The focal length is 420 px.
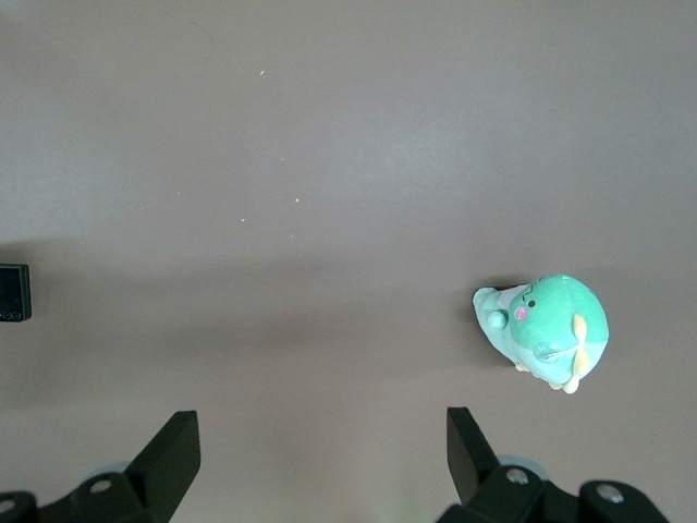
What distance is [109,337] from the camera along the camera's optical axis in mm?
627

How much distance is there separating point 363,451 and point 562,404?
12.54 inches

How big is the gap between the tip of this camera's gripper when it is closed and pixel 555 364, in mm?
386

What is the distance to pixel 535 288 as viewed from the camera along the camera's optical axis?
481mm

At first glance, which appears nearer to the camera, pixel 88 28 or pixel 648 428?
pixel 88 28

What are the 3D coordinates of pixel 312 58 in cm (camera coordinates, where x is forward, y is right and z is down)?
(57.4, -5.4, -28.0)

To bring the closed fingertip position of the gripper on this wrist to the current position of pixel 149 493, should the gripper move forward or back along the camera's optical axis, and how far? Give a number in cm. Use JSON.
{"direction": "back", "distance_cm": 4.7}

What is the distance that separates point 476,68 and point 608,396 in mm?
531

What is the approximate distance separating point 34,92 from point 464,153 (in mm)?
603

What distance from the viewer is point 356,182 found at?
0.599 meters

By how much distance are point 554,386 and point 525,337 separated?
0.074 metres

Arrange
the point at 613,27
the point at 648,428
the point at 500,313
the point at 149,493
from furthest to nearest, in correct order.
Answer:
the point at 648,428 > the point at 613,27 > the point at 500,313 > the point at 149,493

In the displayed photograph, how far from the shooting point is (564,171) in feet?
1.966

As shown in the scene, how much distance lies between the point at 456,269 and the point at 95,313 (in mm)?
539

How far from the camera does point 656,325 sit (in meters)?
0.631

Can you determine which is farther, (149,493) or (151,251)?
(151,251)

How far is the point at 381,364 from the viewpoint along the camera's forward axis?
63.7 cm

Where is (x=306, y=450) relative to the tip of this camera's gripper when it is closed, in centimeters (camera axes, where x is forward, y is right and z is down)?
(49.3, -5.9, 23.3)

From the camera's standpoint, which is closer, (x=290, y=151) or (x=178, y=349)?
(x=290, y=151)

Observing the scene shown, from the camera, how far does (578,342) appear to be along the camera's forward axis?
448mm

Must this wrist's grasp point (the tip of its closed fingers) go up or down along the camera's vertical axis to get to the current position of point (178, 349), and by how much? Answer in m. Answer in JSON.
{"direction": "down", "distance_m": 0.069}

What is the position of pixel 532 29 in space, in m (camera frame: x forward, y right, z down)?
(0.570, 0.247, -0.319)

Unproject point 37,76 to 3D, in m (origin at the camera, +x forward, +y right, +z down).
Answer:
(0.574, -0.431, -0.256)

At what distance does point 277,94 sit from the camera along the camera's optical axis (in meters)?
0.580

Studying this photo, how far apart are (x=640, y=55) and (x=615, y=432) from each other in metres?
0.559

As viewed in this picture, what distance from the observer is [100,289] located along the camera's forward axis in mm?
617

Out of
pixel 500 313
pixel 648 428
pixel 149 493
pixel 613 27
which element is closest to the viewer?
pixel 149 493
